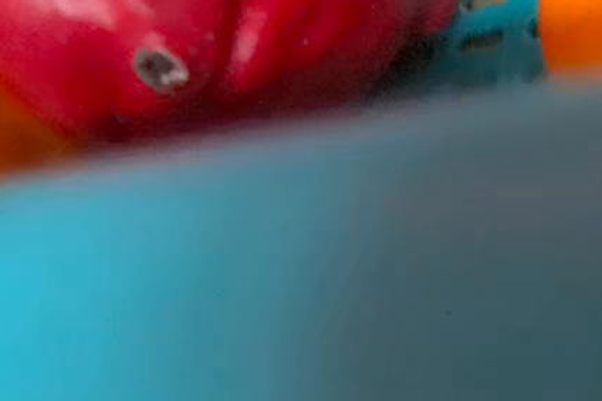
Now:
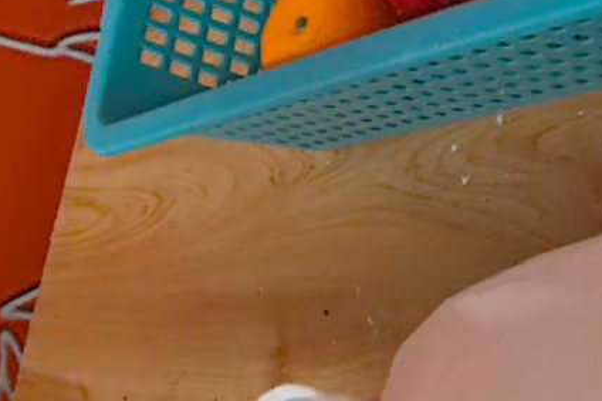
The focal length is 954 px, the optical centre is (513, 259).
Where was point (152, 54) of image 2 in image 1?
out of view
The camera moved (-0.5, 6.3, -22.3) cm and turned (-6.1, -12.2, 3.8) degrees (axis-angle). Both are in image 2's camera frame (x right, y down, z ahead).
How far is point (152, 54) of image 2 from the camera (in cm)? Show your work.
Match in image 1: out of view, so can't triangulate
Estimated depth ≈ 44.7 cm
